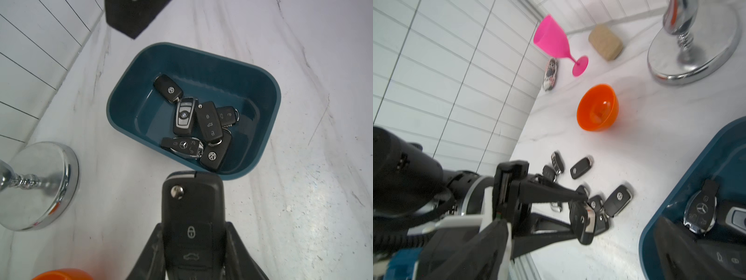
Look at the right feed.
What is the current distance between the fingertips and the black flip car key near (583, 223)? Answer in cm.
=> 7.4
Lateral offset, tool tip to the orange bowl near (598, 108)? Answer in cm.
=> 4.7 to the right
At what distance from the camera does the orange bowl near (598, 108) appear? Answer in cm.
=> 41.3
